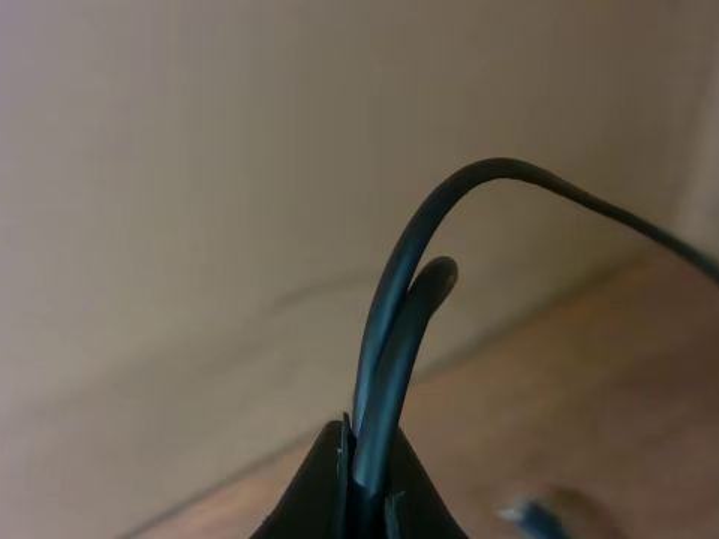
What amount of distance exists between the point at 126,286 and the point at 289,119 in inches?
5.04

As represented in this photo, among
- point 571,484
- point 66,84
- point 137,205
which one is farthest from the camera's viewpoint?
point 571,484

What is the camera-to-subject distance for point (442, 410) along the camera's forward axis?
1.266 feet

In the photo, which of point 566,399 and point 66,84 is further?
point 566,399

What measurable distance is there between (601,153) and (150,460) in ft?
1.293

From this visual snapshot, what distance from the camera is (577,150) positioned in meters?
0.338

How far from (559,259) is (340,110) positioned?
24.0 cm

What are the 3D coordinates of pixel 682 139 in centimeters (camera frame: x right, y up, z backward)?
(25.2, 10.1, -37.3)

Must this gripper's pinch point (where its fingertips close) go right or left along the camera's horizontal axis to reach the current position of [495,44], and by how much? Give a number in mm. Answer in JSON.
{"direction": "right", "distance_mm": 74}

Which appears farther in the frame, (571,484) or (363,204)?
(571,484)

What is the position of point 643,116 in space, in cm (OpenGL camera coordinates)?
(20.3, 11.0, -34.2)

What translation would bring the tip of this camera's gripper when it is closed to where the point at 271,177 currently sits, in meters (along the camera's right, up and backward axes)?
(-0.049, 0.085, -0.170)

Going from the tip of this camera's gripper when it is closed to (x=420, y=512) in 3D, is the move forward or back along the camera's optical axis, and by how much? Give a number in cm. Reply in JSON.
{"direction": "back", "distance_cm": 3.5}

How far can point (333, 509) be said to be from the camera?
0.061 metres

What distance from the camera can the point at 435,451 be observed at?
1.195 feet

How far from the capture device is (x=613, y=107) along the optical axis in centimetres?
32.6

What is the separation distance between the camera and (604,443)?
0.335m

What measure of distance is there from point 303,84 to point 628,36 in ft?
0.692

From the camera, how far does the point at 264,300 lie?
1.017 ft

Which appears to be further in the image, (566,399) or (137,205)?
(566,399)

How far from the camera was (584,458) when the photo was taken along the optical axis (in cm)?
33.2

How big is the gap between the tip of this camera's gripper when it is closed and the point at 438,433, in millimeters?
299

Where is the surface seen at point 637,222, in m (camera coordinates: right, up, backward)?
(0.234, 0.040, -0.404)

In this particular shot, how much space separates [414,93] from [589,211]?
0.196 meters

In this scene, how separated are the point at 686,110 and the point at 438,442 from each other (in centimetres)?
31.2

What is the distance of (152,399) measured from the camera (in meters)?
0.319

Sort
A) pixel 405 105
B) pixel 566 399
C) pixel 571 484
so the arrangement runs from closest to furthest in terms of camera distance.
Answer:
pixel 405 105, pixel 571 484, pixel 566 399
